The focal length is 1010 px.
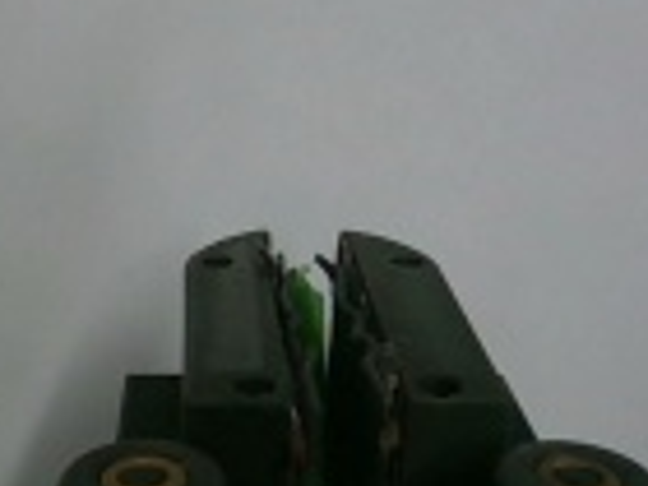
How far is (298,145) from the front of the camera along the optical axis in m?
0.136

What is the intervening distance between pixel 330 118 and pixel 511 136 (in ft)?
0.083

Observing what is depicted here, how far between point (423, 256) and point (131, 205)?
0.045 m

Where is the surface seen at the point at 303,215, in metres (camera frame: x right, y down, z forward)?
(-0.003, -0.004, 0.132)

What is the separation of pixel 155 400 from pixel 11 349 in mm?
33

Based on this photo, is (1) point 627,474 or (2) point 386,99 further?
(2) point 386,99

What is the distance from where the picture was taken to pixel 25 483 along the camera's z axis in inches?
4.38

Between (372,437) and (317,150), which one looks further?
(317,150)

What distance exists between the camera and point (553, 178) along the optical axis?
142mm

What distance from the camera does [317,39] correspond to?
5.66 inches

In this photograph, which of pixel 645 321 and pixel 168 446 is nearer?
pixel 168 446

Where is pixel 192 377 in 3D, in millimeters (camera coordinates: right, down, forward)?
(-11, 11, 82)

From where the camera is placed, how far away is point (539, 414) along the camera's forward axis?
5.01 inches

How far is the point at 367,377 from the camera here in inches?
3.45

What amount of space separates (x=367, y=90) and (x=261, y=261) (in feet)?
0.152

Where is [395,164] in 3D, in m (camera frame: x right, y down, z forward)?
(0.009, -0.010, 0.138)

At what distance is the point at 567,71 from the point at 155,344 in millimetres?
72

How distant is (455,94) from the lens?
0.474ft

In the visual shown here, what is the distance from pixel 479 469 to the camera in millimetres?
80

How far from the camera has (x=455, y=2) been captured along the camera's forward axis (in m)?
0.151
